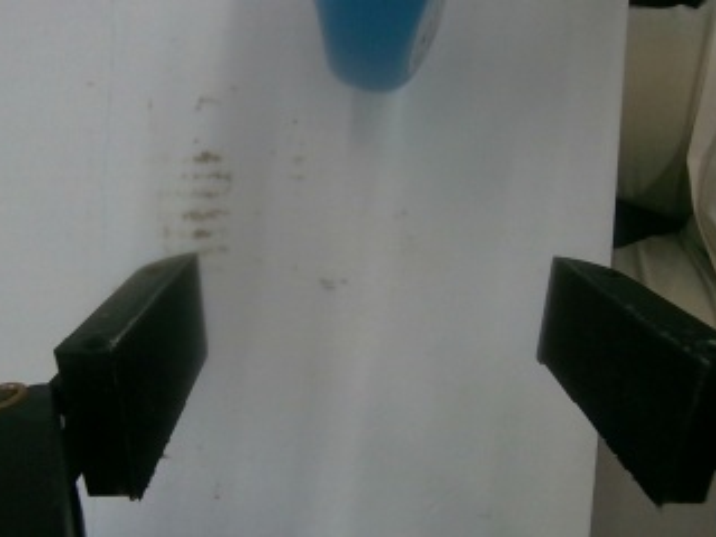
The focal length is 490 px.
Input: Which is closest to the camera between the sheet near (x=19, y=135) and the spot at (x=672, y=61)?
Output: The sheet near (x=19, y=135)
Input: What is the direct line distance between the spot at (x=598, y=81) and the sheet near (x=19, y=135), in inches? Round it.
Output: 14 inches
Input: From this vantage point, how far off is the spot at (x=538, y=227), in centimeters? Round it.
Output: 29 centimeters
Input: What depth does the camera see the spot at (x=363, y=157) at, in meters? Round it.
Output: 0.28 meters
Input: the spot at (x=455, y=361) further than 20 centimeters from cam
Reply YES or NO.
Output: YES
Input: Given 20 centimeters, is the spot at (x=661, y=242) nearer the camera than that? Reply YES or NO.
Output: NO
